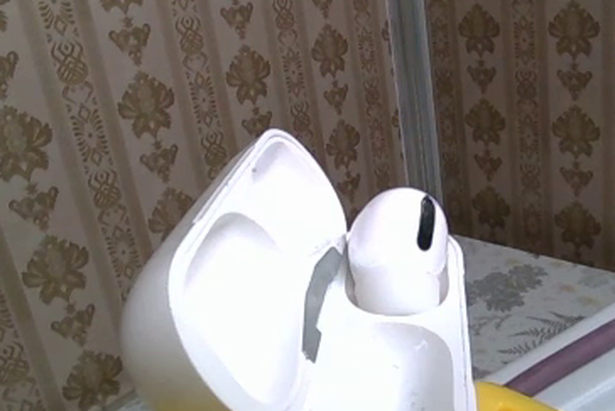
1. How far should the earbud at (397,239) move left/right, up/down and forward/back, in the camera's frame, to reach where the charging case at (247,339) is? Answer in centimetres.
left: 1.7, down: 0.9, back: 2.3
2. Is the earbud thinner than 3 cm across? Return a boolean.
true
